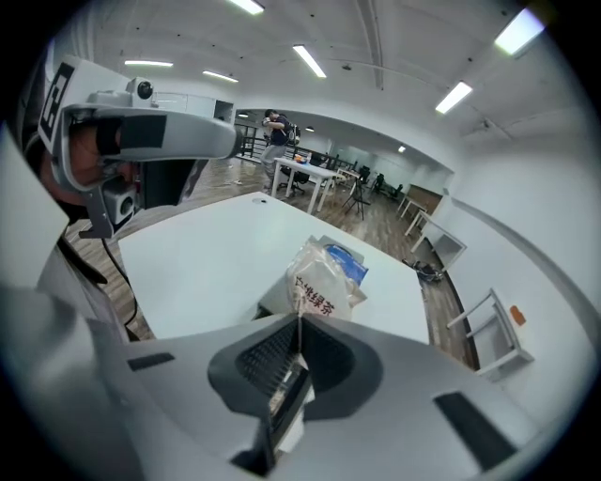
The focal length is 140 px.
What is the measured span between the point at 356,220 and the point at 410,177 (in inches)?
182.07

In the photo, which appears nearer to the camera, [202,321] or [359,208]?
[202,321]

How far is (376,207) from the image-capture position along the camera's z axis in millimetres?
4283

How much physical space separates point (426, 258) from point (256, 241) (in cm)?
344.2

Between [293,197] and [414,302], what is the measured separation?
2849mm

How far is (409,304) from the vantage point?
32.4 cm

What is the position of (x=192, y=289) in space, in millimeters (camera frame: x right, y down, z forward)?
(-198, 84, 217)

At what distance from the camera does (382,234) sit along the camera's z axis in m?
2.65

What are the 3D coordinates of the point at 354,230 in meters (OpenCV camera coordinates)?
(0.929, -0.229, 2.390)

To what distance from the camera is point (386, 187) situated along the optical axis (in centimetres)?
553.7

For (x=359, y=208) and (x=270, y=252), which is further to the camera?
(x=359, y=208)

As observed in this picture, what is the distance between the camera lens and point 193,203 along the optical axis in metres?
1.85

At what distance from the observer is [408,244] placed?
106.02 inches

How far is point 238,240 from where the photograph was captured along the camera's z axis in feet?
1.16

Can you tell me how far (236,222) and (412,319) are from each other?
568 mm

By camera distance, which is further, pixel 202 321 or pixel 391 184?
pixel 391 184

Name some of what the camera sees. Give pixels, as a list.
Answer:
- packet [321,275]

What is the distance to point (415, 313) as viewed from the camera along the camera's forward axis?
0.991ft
